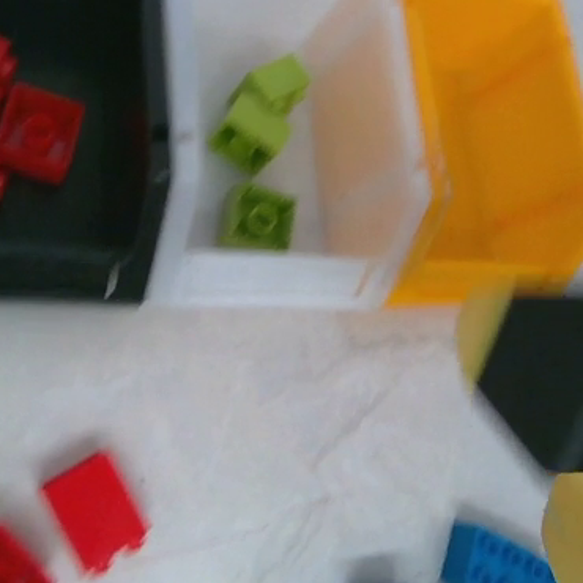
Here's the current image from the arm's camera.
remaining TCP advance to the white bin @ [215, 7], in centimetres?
Approx. 28.4 cm.
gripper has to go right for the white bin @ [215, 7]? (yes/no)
no
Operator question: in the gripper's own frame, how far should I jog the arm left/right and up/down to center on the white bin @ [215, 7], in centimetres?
Left 1.1 cm, up 5.7 cm.
